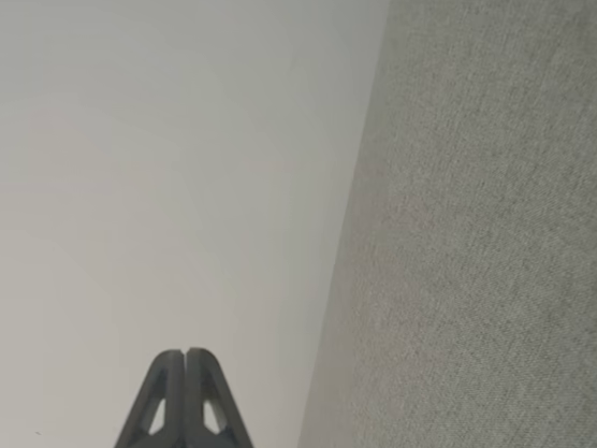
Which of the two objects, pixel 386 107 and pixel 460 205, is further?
pixel 386 107

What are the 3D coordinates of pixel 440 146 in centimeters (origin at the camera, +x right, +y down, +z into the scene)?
(6.2, -3.4, 26.4)

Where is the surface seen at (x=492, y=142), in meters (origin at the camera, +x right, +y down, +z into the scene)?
(0.072, -0.030, 0.228)

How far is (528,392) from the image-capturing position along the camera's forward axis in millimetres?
197

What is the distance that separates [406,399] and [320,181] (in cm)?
36.4

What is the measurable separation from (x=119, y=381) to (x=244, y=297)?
0.205 metres

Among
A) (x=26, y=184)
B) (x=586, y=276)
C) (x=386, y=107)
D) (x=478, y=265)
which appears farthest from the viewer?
(x=26, y=184)

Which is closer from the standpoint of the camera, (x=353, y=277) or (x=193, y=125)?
(x=353, y=277)

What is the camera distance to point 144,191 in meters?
0.574

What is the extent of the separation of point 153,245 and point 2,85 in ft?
0.765

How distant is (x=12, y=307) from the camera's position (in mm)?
586

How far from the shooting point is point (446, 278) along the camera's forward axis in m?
0.251

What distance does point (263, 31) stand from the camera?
1.759 ft

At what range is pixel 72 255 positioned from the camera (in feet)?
1.906

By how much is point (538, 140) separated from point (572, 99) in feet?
0.057

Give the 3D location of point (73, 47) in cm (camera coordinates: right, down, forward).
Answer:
(-21.5, -17.2, 49.6)

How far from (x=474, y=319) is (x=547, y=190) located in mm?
60

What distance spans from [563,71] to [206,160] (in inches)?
16.79

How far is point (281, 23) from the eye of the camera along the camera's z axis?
0.536 metres

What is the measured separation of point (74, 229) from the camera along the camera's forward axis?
0.571 m

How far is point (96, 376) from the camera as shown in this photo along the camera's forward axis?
65.3 centimetres

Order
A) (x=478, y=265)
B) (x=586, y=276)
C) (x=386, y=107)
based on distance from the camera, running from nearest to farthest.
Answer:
(x=586, y=276), (x=478, y=265), (x=386, y=107)

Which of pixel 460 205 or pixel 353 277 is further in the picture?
pixel 353 277
